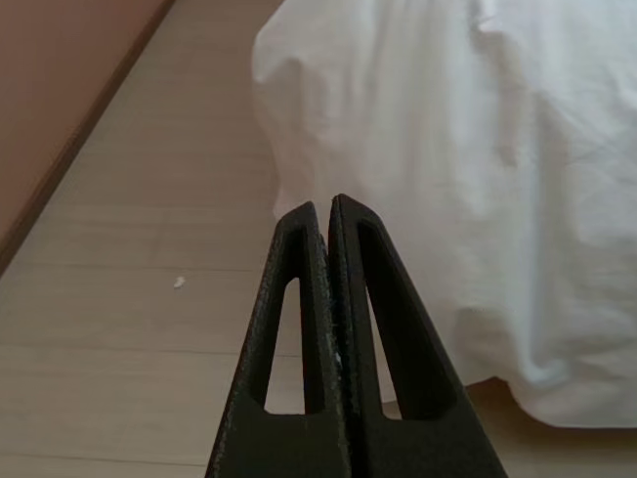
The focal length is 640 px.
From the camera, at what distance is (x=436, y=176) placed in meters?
0.60

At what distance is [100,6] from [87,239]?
724 millimetres

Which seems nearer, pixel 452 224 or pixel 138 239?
pixel 452 224

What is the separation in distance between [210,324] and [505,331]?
52.2cm

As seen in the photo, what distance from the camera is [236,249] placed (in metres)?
1.18

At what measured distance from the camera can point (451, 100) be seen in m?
0.58

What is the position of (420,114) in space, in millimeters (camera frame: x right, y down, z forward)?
(93, -113, 596)

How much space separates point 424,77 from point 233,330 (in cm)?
56.1

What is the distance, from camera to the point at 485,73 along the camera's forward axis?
1.891 feet

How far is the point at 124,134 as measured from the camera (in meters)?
1.55

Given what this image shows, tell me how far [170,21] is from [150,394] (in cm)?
167.1

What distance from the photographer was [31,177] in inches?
49.02

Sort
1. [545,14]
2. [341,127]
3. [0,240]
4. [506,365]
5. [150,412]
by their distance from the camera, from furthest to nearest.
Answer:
[0,240] > [150,412] > [506,365] > [341,127] > [545,14]

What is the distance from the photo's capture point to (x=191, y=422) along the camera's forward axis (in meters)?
0.87

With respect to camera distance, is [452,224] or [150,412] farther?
[150,412]

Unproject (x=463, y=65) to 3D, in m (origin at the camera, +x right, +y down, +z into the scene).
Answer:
(0.127, -0.153, 0.578)

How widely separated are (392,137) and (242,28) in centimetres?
167.8

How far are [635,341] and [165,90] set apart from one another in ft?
4.69

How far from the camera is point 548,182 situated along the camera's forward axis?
58.8 cm

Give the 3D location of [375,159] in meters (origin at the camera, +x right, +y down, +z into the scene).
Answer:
(0.054, -0.076, 0.620)

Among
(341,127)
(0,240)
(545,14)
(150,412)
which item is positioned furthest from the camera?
(0,240)

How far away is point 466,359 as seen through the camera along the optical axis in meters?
0.69

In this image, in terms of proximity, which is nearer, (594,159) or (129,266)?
(594,159)
